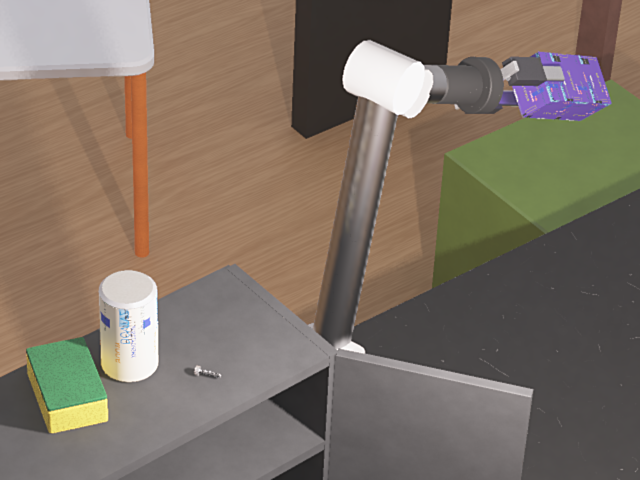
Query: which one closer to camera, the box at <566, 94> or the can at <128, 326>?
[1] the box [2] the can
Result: [2] the can
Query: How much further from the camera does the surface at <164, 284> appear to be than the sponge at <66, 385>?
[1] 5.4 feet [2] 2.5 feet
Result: [1] 5.4 feet
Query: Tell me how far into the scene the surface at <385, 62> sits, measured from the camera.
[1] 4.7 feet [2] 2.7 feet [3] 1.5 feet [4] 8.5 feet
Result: [4] 8.5 feet
